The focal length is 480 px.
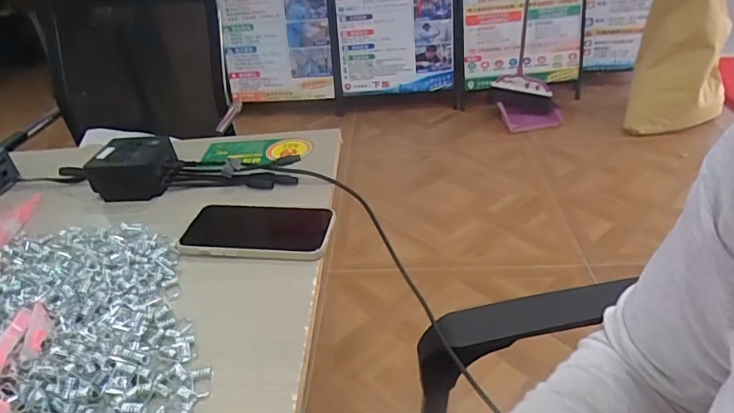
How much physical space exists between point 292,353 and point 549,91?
2.17 m

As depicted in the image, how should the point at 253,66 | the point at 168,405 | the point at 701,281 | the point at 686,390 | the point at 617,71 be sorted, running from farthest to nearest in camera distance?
the point at 253,66, the point at 617,71, the point at 168,405, the point at 686,390, the point at 701,281

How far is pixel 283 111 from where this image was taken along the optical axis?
2.42 metres

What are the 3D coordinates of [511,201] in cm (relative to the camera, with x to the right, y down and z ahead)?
(50.1, -1.7, 167.4)

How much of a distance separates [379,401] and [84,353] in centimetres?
89.3

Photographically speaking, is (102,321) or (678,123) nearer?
(102,321)

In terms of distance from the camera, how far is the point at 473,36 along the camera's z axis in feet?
7.25

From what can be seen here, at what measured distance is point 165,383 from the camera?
0.34 metres

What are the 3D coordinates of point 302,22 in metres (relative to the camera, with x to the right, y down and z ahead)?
(-0.334, -0.955, 2.463)

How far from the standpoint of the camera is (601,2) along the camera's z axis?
7.094 feet

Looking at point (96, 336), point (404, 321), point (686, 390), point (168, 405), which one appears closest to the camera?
point (686, 390)

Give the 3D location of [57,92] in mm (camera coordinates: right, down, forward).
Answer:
(-805, -296, 1226)

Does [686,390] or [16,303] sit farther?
[16,303]

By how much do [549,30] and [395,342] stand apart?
1645 mm

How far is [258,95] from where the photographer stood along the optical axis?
259.8 centimetres

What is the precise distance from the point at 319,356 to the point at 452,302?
423 millimetres

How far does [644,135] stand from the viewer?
1.98 metres

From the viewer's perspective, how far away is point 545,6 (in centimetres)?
211.0

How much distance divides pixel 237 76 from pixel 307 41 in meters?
0.42

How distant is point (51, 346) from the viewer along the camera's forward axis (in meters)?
0.35

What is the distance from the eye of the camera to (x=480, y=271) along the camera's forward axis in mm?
1438

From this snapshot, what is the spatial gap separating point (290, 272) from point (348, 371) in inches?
33.29
